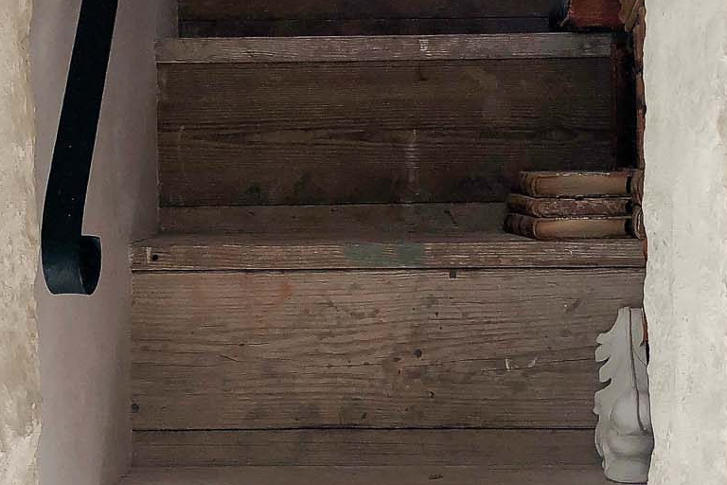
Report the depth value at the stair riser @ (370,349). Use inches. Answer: Estimated at 81.1 in.
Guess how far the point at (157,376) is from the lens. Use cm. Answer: That's 205.6 cm.
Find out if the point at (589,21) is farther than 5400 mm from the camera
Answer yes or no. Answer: No.
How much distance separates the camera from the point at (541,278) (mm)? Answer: It's about 2064 mm away.
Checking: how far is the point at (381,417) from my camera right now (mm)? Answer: I'd say 2050 mm.
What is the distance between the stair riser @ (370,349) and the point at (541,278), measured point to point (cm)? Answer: About 25.5 cm.
